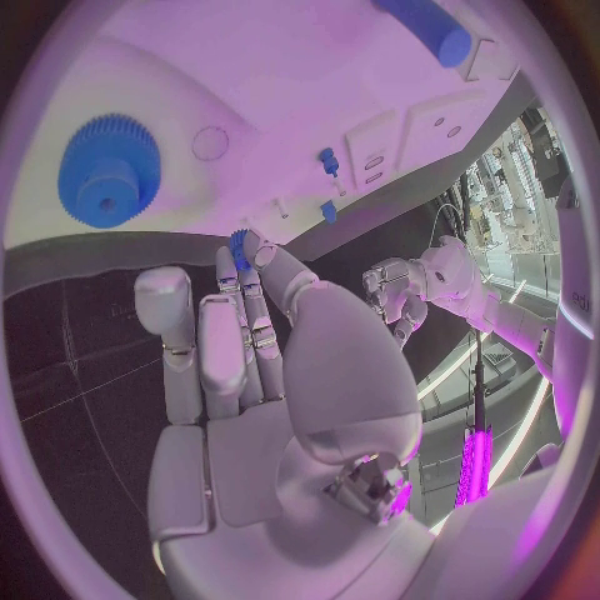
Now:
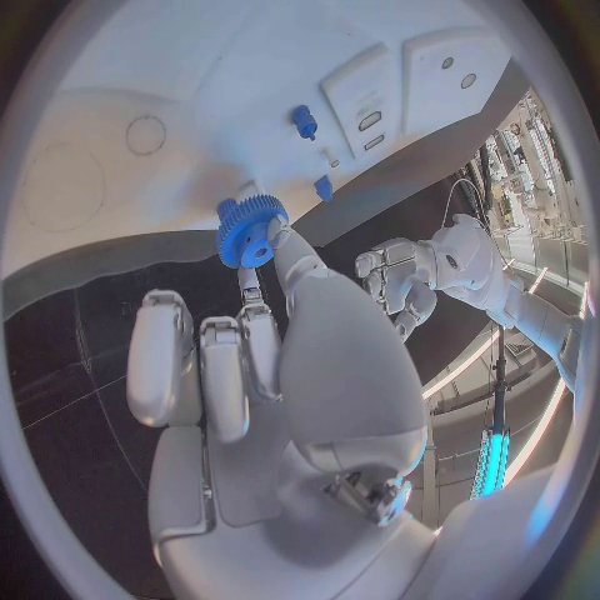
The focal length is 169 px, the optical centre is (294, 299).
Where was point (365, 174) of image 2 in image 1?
[361, 200]
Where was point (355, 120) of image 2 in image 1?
[364, 162]
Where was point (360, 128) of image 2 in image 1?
[366, 167]
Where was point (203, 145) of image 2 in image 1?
[250, 164]
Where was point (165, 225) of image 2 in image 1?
[193, 227]
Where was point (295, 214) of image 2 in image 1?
[299, 230]
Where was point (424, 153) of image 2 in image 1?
[412, 183]
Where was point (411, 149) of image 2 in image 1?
[402, 181]
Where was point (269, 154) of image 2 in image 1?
[294, 180]
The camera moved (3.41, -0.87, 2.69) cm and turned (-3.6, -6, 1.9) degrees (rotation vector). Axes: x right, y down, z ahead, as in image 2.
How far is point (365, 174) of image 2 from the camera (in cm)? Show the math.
Same point in image 1: (361, 200)
Lens distortion: too large to triangulate
Estimated depth ≈ 22.8 cm
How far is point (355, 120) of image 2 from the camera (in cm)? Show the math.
Same point in image 1: (364, 162)
Lens distortion: too large to triangulate
Estimated depth ≈ 10.6 cm
